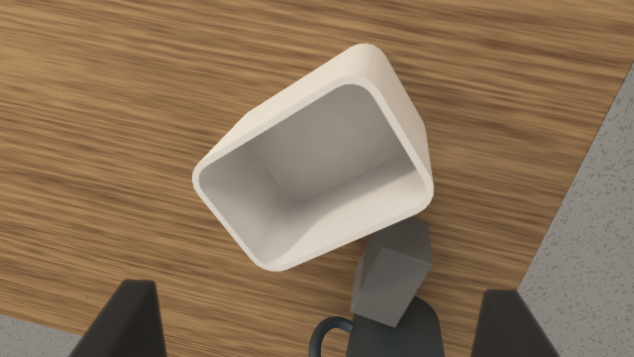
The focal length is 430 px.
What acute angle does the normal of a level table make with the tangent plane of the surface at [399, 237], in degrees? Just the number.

0

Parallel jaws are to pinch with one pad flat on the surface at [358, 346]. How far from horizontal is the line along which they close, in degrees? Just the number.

3

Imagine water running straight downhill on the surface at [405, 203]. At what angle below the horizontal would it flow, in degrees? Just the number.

90

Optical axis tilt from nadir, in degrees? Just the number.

29

